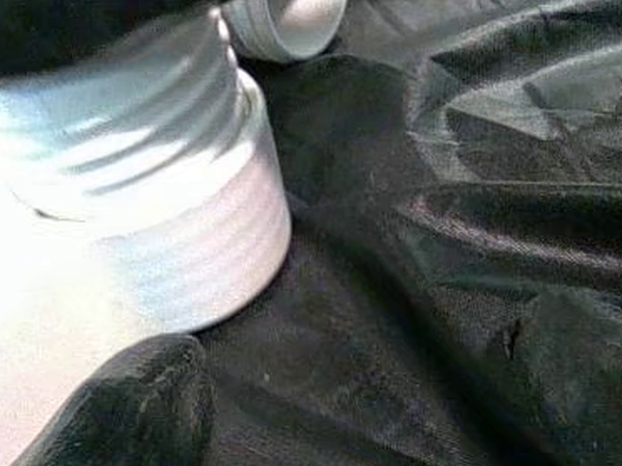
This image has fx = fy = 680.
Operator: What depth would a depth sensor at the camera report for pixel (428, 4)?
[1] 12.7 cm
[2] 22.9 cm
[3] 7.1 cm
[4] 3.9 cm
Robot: [2] 22.9 cm
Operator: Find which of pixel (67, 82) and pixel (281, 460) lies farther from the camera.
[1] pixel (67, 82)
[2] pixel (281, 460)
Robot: [2] pixel (281, 460)
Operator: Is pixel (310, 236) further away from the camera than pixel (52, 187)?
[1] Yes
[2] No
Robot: [1] Yes
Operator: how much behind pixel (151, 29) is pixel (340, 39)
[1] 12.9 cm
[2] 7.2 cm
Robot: [1] 12.9 cm
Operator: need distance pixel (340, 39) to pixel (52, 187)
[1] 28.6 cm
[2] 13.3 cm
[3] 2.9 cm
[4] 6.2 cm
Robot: [2] 13.3 cm
